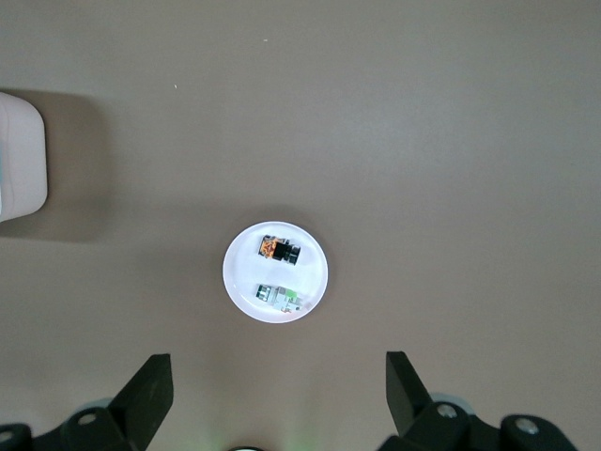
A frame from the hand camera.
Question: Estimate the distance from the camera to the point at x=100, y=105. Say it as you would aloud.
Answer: Twenty-four inches

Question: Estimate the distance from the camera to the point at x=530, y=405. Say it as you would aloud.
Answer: Twenty-seven inches

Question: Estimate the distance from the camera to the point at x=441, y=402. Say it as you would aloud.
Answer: Four inches

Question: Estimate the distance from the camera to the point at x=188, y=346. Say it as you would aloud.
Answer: Twenty-seven inches

